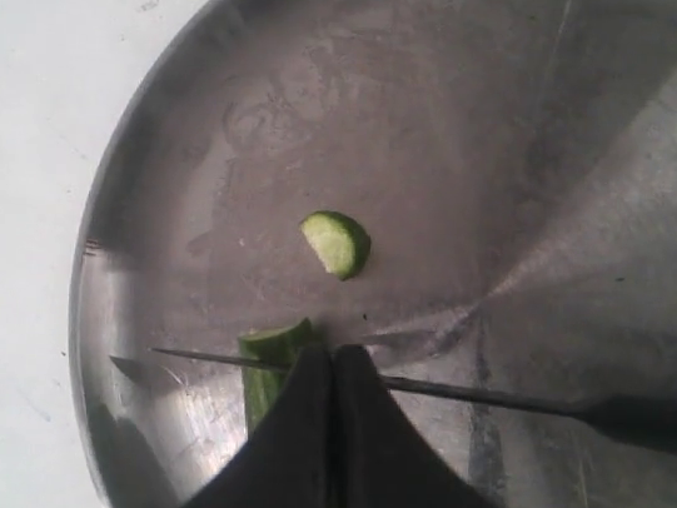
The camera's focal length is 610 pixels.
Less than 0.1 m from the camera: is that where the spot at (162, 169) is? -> no
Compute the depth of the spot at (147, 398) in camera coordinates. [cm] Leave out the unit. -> 20.4
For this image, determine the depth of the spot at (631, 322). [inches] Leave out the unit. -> 7.3
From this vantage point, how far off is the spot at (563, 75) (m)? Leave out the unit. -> 0.195
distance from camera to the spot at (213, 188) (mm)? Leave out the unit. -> 210
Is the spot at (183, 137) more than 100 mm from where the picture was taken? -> yes
